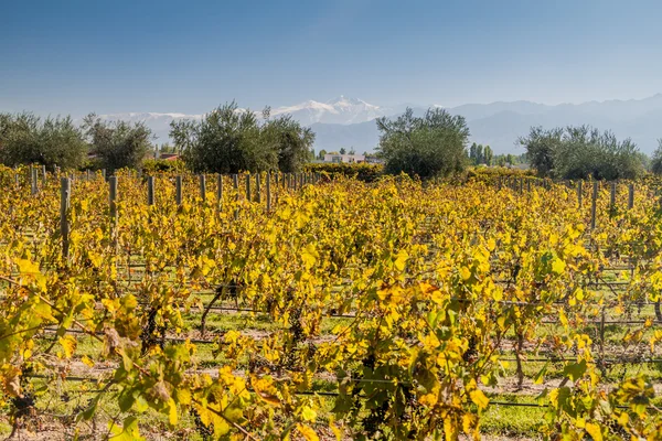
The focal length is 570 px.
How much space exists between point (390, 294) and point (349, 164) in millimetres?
40851

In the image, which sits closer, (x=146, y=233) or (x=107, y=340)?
(x=107, y=340)

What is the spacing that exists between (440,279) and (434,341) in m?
1.24

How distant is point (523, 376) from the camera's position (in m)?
5.24

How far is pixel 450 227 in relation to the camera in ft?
29.7

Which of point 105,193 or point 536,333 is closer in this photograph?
point 536,333

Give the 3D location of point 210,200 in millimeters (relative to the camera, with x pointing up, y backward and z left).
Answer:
(279, -7836, 1650)

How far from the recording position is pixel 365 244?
764 cm

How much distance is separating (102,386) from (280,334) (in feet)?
7.87

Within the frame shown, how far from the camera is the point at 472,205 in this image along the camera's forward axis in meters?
11.4

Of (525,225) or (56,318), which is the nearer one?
(56,318)

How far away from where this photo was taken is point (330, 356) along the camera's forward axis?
2.97m

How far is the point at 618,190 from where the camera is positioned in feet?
65.8

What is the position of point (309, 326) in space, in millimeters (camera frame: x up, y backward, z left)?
(-793, -4273, 160)

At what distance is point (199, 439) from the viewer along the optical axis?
4.09m

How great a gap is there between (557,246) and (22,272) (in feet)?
11.1

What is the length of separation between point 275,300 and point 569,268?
2656 millimetres

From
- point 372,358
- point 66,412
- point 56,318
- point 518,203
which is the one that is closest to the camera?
point 56,318

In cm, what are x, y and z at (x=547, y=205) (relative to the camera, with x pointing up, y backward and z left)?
(33, -1288, -487)

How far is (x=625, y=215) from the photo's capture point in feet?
34.2

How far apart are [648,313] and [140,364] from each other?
754cm

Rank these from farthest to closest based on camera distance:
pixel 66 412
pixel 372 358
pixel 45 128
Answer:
pixel 45 128, pixel 66 412, pixel 372 358

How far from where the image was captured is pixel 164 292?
175 inches
